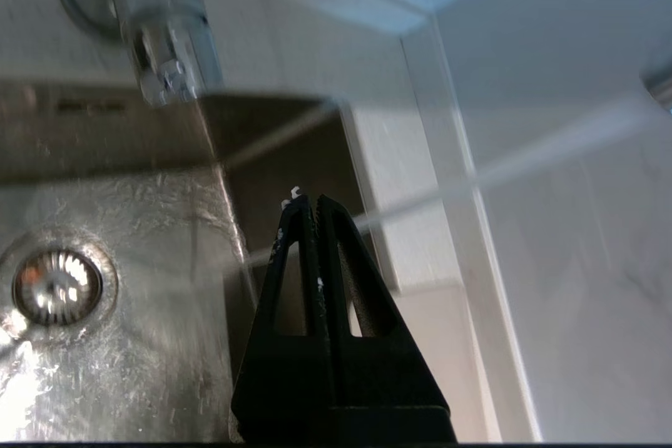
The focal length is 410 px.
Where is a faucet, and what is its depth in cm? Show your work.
Pixel: (166, 30)
Endpoints: (130, 55), (210, 33)
Apparent size = sqrt((210 - 130)^2 + (55 - 33)^2) = 83 px
Real size ≈ 4.5 cm
Depth = focal length * real size / apparent size = 410 * 4.5 / 83 = 22.2 cm
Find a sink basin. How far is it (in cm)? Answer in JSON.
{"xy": [32, 170], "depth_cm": 37.7}
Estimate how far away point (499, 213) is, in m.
0.514
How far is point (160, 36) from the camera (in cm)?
20.8
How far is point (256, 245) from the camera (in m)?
0.539
